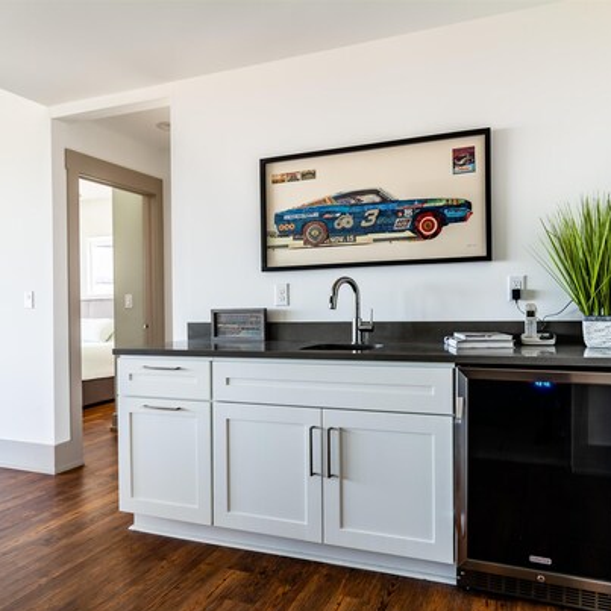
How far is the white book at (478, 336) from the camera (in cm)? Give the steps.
Edge pixels: (452, 336), (512, 336)
True span ≈ 22.9 cm
Span in the image = 512 - 452 = 60 px
Focal length ≈ 500 px
Depth = focal length * true span / span in the image = 500 * 22.9 / 60 = 190.8 cm
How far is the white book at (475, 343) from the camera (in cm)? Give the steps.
Edge pixels: (445, 343), (514, 342)
True span ≈ 26.0 cm
Span in the image = sqrt((514 - 445)^2 + (343 - 342)^2) = 69 px
Depth = focal length * true span / span in the image = 500 * 26.0 / 69 = 188.4 cm
